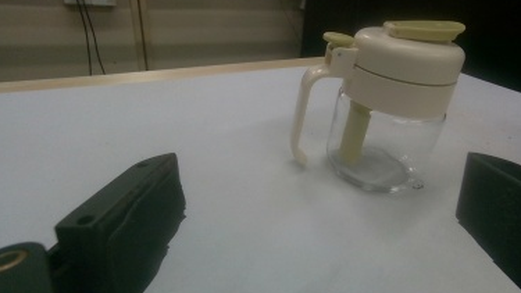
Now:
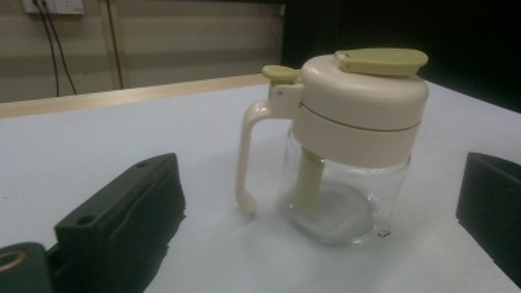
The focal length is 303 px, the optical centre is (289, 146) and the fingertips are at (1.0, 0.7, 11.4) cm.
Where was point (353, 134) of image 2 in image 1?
[400, 87]
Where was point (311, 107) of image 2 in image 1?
[365, 66]
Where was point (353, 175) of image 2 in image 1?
[395, 125]
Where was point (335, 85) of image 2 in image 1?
[386, 46]
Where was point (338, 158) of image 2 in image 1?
[384, 109]
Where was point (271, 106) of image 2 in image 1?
[330, 66]
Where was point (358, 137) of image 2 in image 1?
[404, 90]
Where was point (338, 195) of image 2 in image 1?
[374, 157]
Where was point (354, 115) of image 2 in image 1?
[402, 71]
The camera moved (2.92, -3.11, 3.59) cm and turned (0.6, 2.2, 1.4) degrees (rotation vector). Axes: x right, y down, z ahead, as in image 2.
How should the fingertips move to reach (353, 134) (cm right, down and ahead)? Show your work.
In image 1: (400, 87)
Lens distortion: small
Without the rotation = (400, 87) rotated by (-0.6, -2.2, -1.4) degrees = (385, 89)
Parallax in y = 89 - 134 = -45 px
Pixels from centre = 89 - 146 = -57 px
Depth = (focal length * move down - pixels from centre * move ahead) / parallax = (303 * (-3.11) - (-57) * 3.59) / (-45) = (-942.33 - (-204.63)) / (-45) = -737.7 / (-45) = 16.4 cm
Right of the camera = (x - centre x) * depth / focal length = (353 - 289) * 16.4 / 303 = 3.5 cm
Down from the camera = (y - centre y) * depth / focal length = (134 - 146) * 16.4 / 303 = -0.6 cm
From the fingertips = (right, down, depth) - fingertips = (3.5, -0.6, 16.4) - (1.0, 0.7, 11.4) = (2.5, -1.3, 5.0) cm
Is that point where the fingertips would close? no
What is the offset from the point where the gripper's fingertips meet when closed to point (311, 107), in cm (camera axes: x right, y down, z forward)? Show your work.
In image 1: (365, 66)
Lens distortion: small
Without the rotation = (365, 66) rotated by (-0.6, -2.2, -1.4) degrees = (351, 68)
Parallax in x = 351 - 311 = 40 px
Pixels from centre = 351 - 289 = 62 px
Depth = (focal length * move right - pixels from centre * move ahead) / parallax = (303 * 2.92 - 62 * 3.59) / 40 = (884.76 - 222.58) / 40 = 662.18 / 40 = 16.6 cm
Right of the camera = (x - centre x) * depth / focal length = (311 - 289) * 16.6 / 303 = 1.2 cm
Down from the camera = (y - centre y) * depth / focal length = (107 - 146) * 16.6 / 303 = -2.1 cm
From the fingertips = (right, down, depth) - fingertips = (1.2, -2.1, 16.6) - (1.0, 0.7, 11.4) = (0.2, -2.8, 5.2) cm
Is that point where the fingertips would close? no
